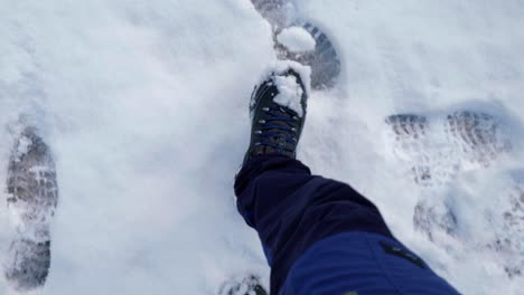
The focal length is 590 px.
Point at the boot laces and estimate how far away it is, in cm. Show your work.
Position in the image: (278, 130)
Edge pixels: (275, 106), (280, 152)
Apparent size = √((280 − 275)² + (152 − 106)²) = 46 px
Actual size ≈ 9.0 cm
Distance = focal length × actual size / apparent size = 590 × 9.0 / 46 = 115.4 cm
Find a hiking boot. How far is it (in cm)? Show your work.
Position in the image: (277, 115)
Edge pixels: (267, 154), (289, 68)
Apparent size = √((289 − 267)² + (154 − 68)²) = 89 px
Actual size ≈ 17.5 cm
Distance = focal length × actual size / apparent size = 590 × 17.5 / 89 = 116.0 cm
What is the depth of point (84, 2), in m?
1.148
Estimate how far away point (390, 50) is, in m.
1.188
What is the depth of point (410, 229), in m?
1.148
